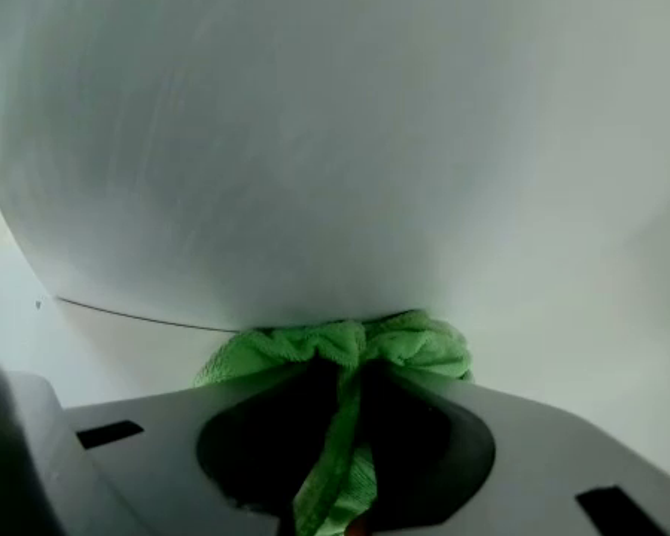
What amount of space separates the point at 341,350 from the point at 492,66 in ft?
0.40

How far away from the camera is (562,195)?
75mm

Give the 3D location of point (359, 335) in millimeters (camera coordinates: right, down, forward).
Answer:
(12, 33, 106)

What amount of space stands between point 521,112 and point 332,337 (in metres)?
0.12

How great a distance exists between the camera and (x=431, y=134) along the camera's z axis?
0.194 ft

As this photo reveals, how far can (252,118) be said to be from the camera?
58 millimetres

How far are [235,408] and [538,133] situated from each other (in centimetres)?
13.8

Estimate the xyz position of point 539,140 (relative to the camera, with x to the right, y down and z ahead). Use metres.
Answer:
(0.078, -0.048, 0.058)

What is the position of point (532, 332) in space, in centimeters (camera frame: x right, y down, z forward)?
(15.1, 5.3, 13.5)

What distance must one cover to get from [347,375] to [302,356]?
24 mm

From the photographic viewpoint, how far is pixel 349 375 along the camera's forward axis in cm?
10.3

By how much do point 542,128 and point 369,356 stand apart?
12.2cm

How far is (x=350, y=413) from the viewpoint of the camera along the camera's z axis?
10.4 cm

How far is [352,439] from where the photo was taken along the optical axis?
101 millimetres

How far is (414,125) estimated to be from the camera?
5.7 cm

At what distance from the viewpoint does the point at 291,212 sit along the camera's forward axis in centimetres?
8.6

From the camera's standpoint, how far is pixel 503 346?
0.481 feet

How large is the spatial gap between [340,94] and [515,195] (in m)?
0.08
